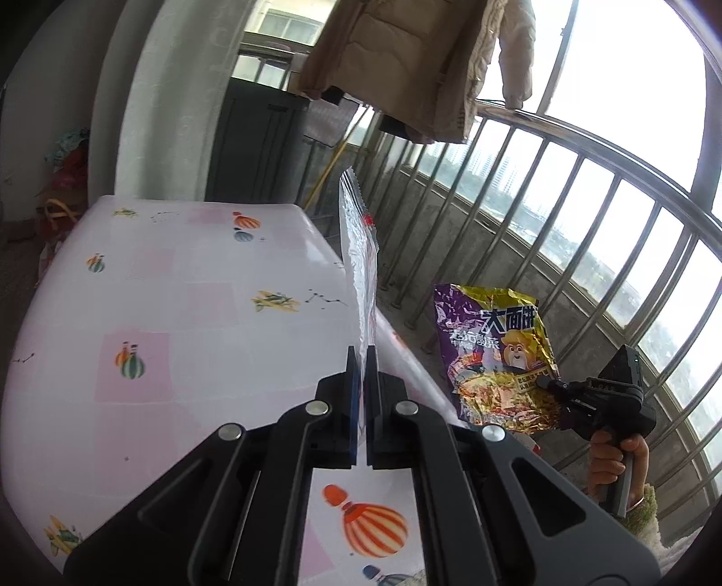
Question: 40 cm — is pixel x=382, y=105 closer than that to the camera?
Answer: no

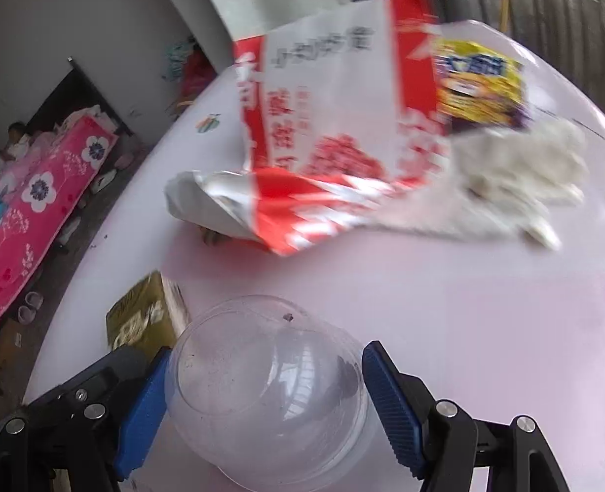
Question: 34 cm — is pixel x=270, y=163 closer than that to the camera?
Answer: yes

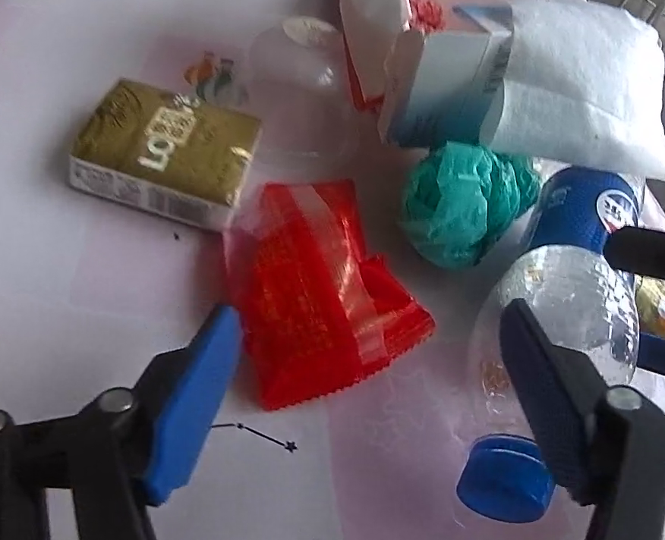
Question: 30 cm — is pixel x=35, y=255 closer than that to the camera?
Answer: yes

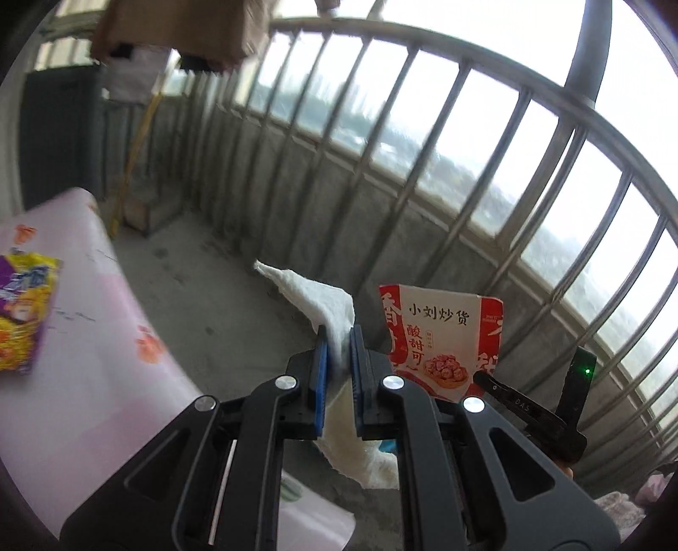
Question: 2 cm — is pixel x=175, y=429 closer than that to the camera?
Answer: no

